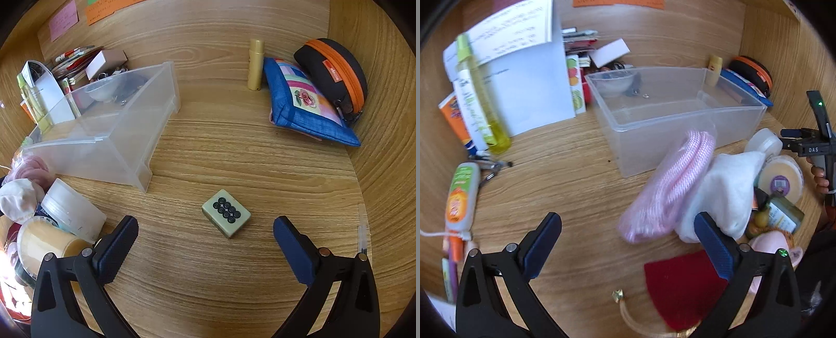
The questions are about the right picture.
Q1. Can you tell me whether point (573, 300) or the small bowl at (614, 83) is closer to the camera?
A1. Point (573, 300).

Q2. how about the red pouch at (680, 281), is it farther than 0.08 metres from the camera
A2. Yes.

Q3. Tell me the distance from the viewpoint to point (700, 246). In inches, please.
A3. About 5.0 inches.

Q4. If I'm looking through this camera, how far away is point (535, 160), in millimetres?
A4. About 197 millimetres.

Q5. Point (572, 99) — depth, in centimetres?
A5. About 24.0 centimetres.

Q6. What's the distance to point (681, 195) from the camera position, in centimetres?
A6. About 10.4 centimetres.

